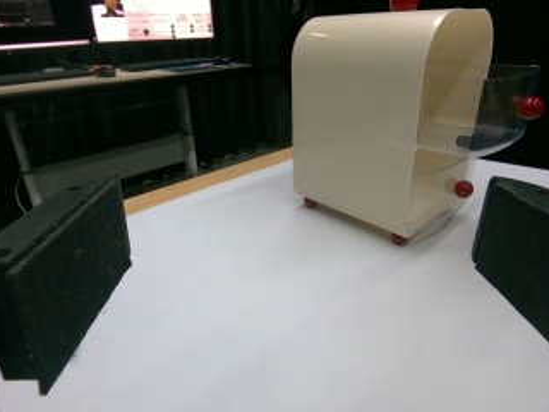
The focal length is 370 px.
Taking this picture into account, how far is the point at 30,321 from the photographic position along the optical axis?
0.222ft

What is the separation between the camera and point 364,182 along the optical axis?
0.37 m

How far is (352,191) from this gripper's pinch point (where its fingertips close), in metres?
0.29

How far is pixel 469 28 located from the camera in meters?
0.35

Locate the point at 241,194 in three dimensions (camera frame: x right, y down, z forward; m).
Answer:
(-0.046, -0.015, 0.511)

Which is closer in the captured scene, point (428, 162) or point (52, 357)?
point (52, 357)

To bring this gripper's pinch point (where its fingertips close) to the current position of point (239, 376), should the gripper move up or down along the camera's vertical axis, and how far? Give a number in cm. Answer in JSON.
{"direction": "down", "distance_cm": 10.8}

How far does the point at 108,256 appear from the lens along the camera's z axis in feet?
0.31

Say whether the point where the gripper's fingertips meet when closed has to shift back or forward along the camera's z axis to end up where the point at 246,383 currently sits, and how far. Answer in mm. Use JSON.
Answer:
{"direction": "forward", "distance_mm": 122}

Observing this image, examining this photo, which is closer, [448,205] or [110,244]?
[110,244]

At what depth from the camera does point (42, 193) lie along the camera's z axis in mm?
1570

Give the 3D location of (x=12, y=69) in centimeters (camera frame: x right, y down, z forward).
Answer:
(-103.2, -53.8, 145.3)

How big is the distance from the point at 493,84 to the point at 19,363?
1.018ft

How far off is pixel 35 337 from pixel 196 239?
339 millimetres

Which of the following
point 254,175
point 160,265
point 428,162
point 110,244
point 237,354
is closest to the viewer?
point 110,244

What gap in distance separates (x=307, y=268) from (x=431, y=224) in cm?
13.6

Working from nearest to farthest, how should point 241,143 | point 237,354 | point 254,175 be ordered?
point 237,354 → point 254,175 → point 241,143

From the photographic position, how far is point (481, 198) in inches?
18.74

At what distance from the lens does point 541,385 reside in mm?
222

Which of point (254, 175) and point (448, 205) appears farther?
point (254, 175)

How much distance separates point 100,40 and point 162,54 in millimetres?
440

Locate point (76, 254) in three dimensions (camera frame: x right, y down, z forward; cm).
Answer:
(-4.3, 1.1, 8.0)

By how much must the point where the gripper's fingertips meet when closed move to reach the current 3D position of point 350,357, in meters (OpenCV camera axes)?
(0.042, 0.100, 0.137)

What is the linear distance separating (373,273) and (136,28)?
5.572 feet

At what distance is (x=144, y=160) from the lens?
6.151 ft

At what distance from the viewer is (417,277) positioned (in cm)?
32.8

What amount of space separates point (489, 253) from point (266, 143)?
2881mm
